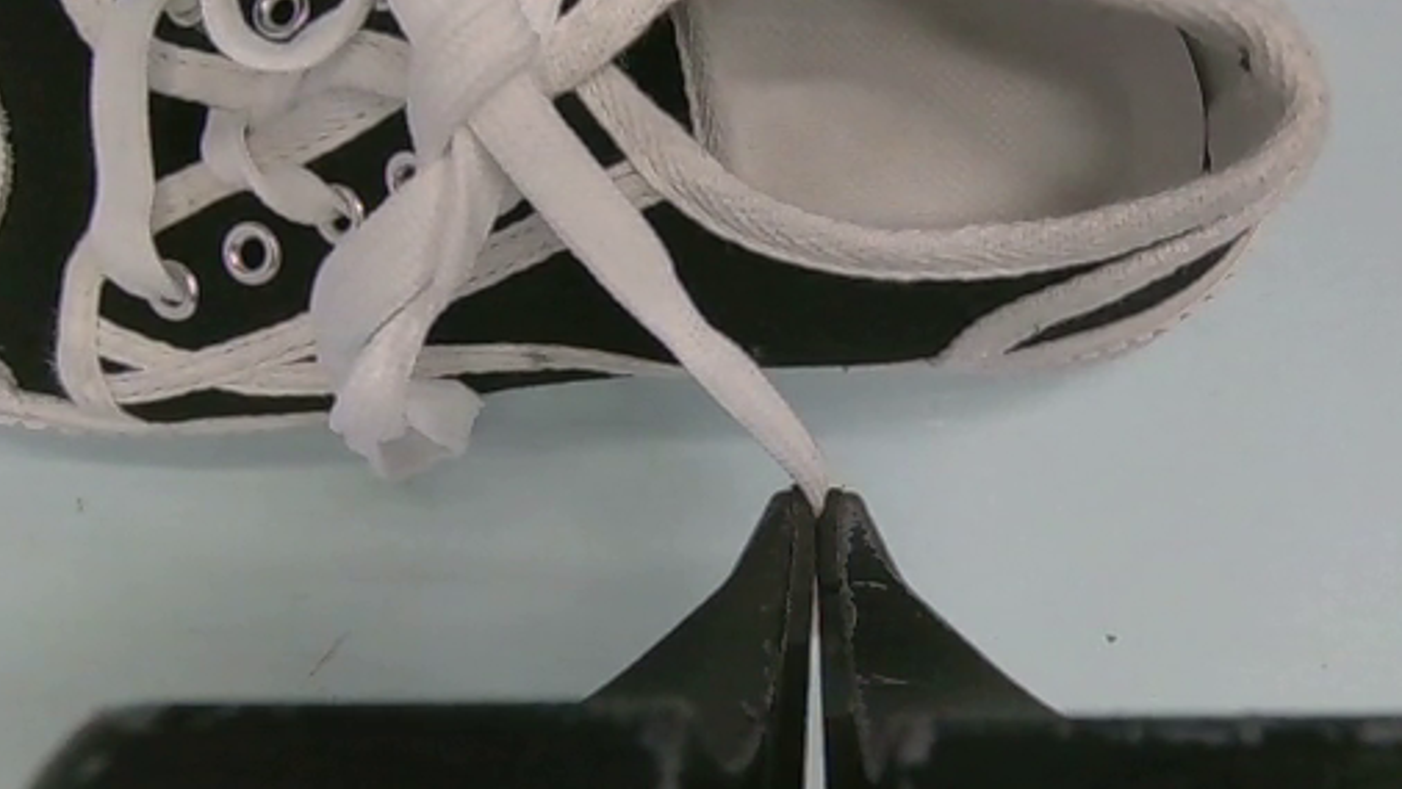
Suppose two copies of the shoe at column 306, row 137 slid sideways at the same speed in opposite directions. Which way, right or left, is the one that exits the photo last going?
right

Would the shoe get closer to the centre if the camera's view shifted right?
no

